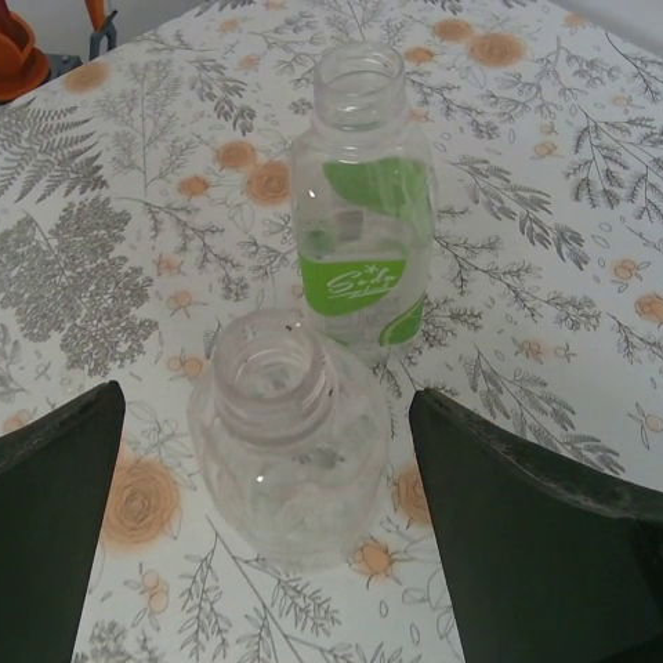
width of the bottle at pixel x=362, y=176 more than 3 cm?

yes

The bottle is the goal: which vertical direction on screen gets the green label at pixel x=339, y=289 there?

up

